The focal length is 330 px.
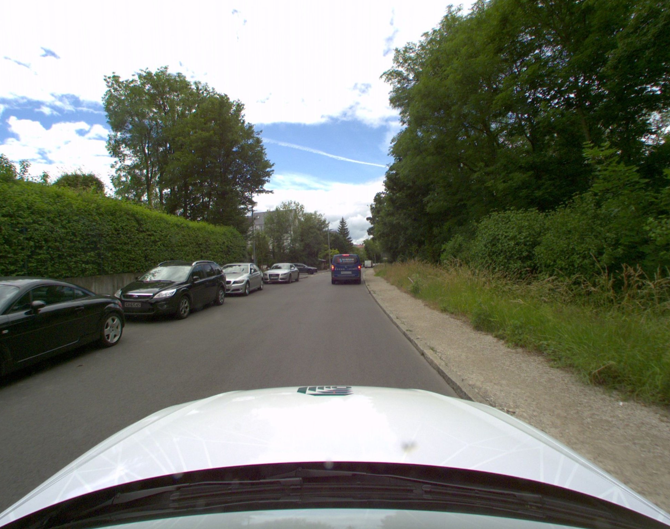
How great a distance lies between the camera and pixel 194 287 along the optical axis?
9.51 m

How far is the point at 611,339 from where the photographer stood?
13.4 ft

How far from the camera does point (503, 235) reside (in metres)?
8.93

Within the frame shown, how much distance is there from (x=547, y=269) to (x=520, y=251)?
901 millimetres

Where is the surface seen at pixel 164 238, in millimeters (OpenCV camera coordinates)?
(-7362, -1119, 13930)

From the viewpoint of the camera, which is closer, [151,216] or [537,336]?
[537,336]

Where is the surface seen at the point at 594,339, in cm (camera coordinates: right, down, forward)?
(303, 87, 405)

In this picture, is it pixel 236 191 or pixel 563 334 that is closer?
pixel 563 334

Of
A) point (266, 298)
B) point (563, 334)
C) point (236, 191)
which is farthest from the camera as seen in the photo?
point (236, 191)

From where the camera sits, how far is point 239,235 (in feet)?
77.3

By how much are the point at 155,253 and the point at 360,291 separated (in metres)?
9.17

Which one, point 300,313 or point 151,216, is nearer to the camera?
point 300,313

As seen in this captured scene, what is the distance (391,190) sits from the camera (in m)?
26.0

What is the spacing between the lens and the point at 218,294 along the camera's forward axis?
11.1 metres

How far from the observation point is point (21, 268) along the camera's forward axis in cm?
750

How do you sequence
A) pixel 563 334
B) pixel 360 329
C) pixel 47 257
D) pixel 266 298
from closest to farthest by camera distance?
pixel 563 334
pixel 360 329
pixel 47 257
pixel 266 298

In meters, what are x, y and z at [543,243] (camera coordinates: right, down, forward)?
(4.63, -0.47, 7.65)

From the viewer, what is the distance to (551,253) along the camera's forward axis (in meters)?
7.38

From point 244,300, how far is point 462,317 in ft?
26.2

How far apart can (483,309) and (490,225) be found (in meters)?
4.26

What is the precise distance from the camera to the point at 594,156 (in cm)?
608

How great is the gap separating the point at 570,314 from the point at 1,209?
11574 mm

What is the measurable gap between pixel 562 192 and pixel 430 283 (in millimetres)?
6176
